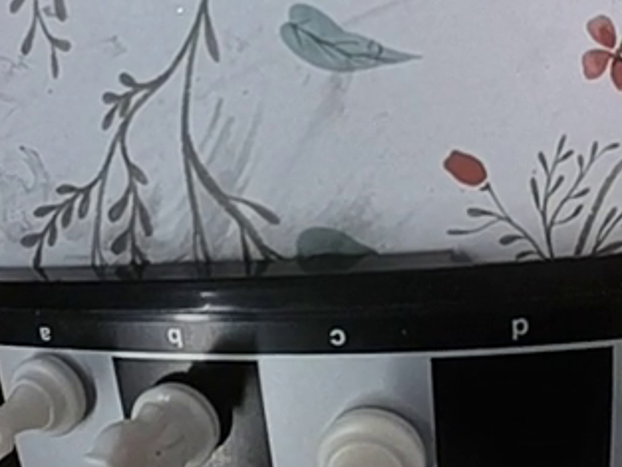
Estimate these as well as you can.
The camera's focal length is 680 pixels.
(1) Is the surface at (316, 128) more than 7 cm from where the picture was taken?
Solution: Yes.
